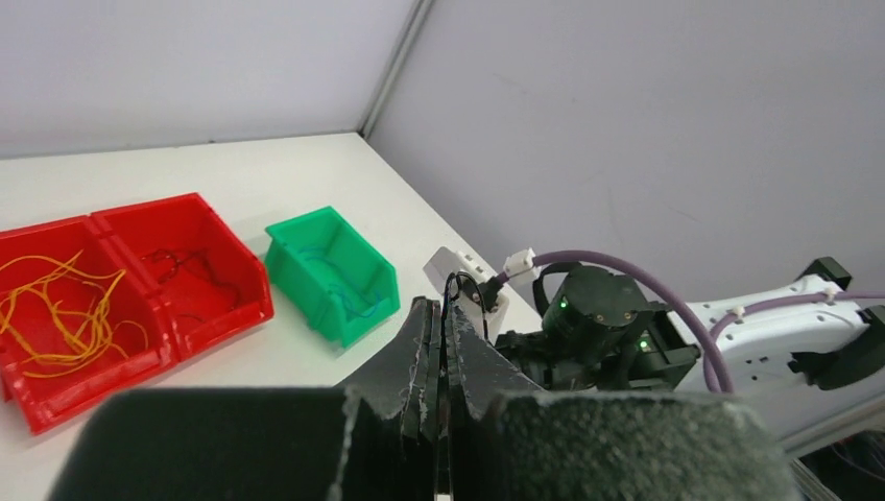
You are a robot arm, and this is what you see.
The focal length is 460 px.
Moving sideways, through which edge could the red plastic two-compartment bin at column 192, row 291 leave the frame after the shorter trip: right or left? left
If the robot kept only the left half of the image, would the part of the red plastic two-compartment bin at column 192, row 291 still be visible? yes
